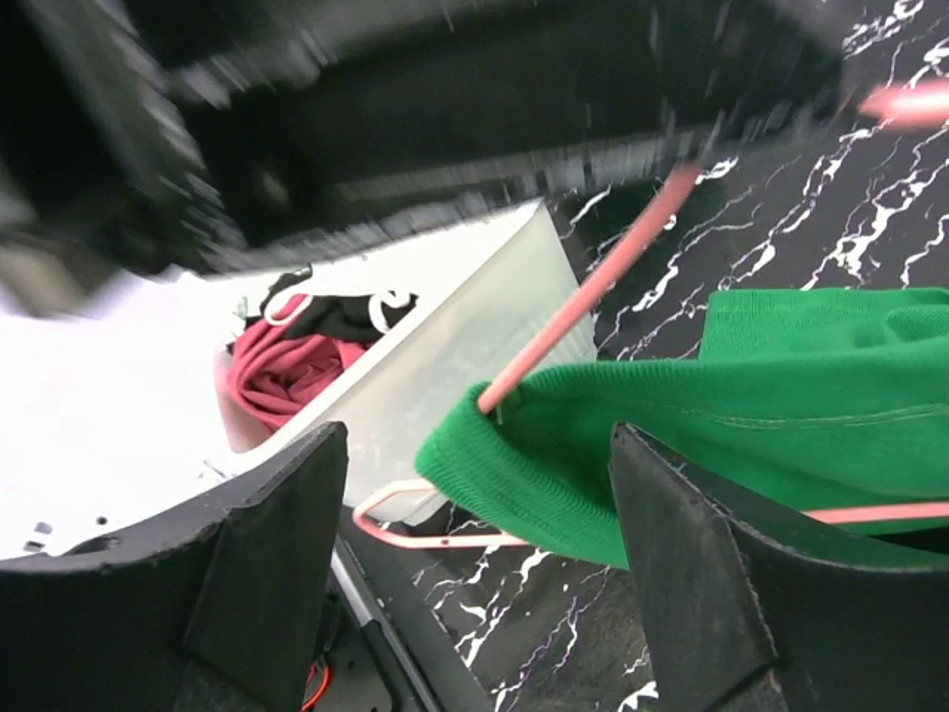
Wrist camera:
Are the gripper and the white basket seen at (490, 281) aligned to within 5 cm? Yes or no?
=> No
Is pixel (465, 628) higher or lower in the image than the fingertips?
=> Lower
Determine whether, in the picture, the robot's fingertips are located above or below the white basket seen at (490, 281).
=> Below
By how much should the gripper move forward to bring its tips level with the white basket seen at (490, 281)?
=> Approximately 0.186 m
